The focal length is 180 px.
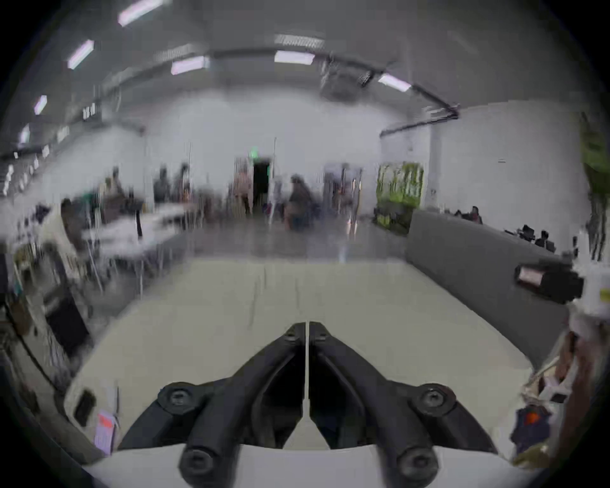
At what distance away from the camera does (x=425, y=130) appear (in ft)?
18.710

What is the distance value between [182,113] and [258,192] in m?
5.075

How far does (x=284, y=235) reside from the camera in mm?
4240

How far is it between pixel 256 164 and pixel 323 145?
9.114 ft

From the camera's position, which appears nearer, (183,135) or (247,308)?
(247,308)

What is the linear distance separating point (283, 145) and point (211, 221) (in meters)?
4.014

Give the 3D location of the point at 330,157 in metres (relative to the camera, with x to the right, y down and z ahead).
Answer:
(1.008, -3.508, 6.717)

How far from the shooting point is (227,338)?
63.6cm

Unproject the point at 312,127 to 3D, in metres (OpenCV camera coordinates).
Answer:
(0.286, -4.643, 6.226)

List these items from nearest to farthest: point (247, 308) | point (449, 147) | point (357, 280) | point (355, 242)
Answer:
1. point (247, 308)
2. point (357, 280)
3. point (355, 242)
4. point (449, 147)

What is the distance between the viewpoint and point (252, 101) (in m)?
5.516

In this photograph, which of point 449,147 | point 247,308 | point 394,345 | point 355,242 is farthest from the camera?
point 449,147

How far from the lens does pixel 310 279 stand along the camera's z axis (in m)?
1.185

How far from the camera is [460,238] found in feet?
2.978

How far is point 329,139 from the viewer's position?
6472mm

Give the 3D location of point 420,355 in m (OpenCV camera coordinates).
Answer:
(0.470, 0.453, 0.545)

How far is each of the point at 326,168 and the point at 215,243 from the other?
5313 millimetres

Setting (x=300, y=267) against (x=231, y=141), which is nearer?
(x=300, y=267)

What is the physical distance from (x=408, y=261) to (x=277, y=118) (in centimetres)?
705.2

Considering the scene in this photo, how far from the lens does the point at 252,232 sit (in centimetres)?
429.6

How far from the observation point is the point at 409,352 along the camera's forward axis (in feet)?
1.889

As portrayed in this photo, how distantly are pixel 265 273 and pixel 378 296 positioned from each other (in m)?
0.765
